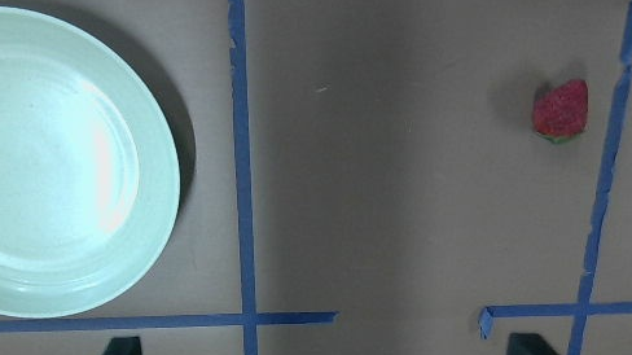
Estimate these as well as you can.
1. After flipping this image so top swaps with bottom, is the strawberry at 561,110 on the right or left?
Right.
2. In the picture, is moving to the strawberry at 561,110 from the centre a move away from or towards the right edge?
Towards.
